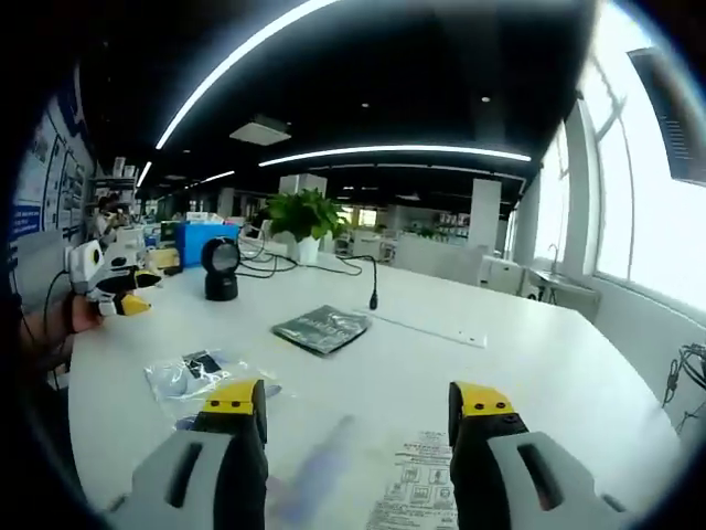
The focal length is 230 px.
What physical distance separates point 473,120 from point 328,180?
149.54 inches

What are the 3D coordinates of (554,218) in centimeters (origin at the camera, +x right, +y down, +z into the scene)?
(244.1, -71.2, 227.2)

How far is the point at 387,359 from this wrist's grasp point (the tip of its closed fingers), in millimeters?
211

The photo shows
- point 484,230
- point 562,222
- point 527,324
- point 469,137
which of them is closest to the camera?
point 527,324

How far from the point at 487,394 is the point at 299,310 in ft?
1.403

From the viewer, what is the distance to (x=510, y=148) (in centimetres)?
297.1

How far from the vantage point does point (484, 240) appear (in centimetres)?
459.1

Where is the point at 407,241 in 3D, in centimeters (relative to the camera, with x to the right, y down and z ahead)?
(21.0, -16.3, 120.0)

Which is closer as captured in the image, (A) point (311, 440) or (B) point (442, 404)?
(A) point (311, 440)

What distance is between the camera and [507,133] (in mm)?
2575

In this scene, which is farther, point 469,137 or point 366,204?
point 366,204

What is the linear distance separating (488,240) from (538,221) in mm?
1600

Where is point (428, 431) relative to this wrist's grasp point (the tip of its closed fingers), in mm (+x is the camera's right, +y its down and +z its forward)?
(50, 102, 60)

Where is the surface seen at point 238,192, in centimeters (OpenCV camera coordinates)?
(-329.5, -205.3, 511.4)

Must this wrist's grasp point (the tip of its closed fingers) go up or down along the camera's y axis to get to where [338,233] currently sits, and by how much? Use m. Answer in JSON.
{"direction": "up", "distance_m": 0.219}

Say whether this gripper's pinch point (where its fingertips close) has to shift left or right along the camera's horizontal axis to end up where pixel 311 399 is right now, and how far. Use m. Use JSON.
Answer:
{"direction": "left", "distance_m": 0.071}

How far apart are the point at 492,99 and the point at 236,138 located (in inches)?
171.86

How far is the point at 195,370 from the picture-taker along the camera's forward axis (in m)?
0.207

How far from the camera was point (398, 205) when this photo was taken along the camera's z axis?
5293 millimetres

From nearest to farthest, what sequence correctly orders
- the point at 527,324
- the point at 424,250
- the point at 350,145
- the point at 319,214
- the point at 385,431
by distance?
the point at 385,431 < the point at 527,324 < the point at 319,214 < the point at 424,250 < the point at 350,145

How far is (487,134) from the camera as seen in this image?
2.795 meters

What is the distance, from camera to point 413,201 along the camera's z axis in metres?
5.252

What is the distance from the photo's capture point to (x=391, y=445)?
6.63 inches

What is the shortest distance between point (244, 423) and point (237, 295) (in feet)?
1.577

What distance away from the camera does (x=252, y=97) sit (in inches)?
93.14

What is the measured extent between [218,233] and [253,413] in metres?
0.798

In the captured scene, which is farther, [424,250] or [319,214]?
[424,250]
